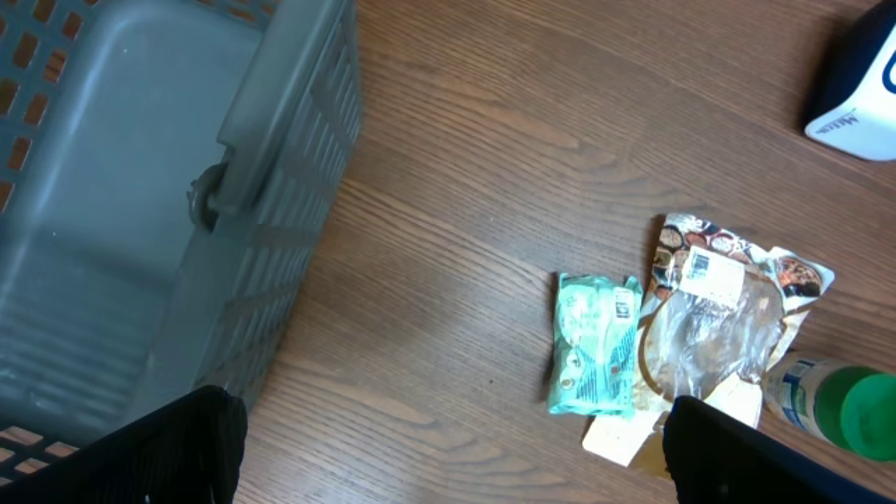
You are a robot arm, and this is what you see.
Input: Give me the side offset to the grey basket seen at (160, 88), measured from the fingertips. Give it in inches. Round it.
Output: 10 inches left.
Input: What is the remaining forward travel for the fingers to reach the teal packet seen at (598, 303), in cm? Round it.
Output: About 26 centimeters.
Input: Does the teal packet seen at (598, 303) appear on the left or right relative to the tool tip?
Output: Right.
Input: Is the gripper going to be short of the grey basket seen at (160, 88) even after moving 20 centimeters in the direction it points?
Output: Yep.
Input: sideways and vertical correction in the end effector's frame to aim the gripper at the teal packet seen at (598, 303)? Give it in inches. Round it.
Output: 5 inches right / 5 inches down.
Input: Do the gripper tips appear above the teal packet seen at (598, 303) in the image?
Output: Nope.
